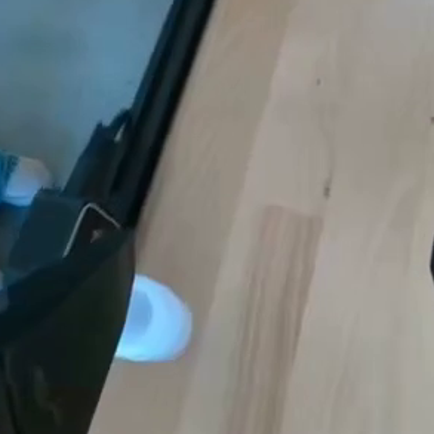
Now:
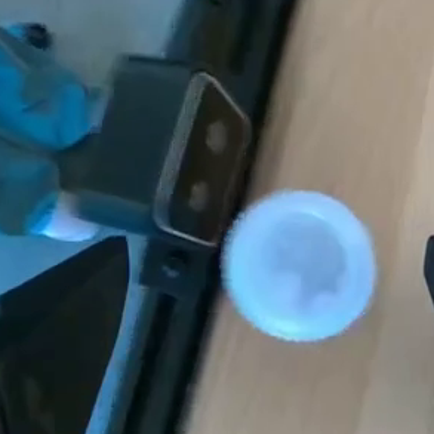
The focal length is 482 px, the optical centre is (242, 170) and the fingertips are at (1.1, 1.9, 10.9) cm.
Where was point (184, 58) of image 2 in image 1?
[78, 193]
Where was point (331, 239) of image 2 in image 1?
[146, 309]
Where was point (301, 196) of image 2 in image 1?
[145, 280]
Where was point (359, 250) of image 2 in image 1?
[165, 318]
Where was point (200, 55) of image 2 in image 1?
[89, 192]
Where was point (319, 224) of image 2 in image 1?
[144, 300]
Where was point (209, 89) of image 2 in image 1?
[94, 213]
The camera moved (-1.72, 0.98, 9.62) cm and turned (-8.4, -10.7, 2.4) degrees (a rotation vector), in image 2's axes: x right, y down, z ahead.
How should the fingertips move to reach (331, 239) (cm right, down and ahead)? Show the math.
In image 1: (146, 309)
Lens distortion: small
With the camera's turn undone = (146, 309) rotated by (8.4, 10.7, -2.4) degrees = (243, 235)
Shift in x = 243 - 331 = -88 px
Pixels from centre = 243 - 242 = 1 px
Depth = (focal length * move right - pixels from centre * move ahead) / shift = (482 * (-1.72) - 1 * 9.62) / (-88) = (-829.04 - 9.62) / (-88) = -838.66 / (-88) = 9.5 cm
Right of the camera = (x - centre x) * depth / focal length = (331 - 242) * 9.5 / 482 = 1.8 cm
Down from the camera = (y - centre y) * depth / focal length = (239 - 170) * 9.5 / 482 = 1.4 cm
Offset = (right, down, depth) - fingertips = (1.8, 1.4, 9.5) - (1.1, 1.9, 10.9) = (0.7, -0.5, -1.4) cm
Would closing now pinch that exact spot? yes
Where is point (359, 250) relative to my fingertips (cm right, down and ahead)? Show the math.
In image 1: (165, 318)
Lens distortion: small
With the camera's turn undone = (165, 318) rotated by (8.4, 10.7, -2.4) degrees = (261, 243)
Shift in x = 261 - 359 = -98 px
Pixels from centre = 261 - 242 = 19 px
Depth = (focal length * move right - pixels from centre * move ahead) / shift = (482 * (-1.72) - 19 * 9.62) / (-98) = (-829.04 - 182.78) / (-98) = -1011.82 / (-98) = 10.3 cm
Right of the camera = (x - centre x) * depth / focal length = (359 - 242) * 10.3 / 482 = 2.5 cm
Down from the camera = (y - centre y) * depth / focal length = (250 - 170) * 10.3 / 482 = 1.7 cm
Offset = (right, down, depth) - fingertips = (2.5, 1.7, 10.3) - (1.1, 1.9, 10.9) = (1.4, -0.2, -0.6) cm
Would closing now pinch that exact spot? yes
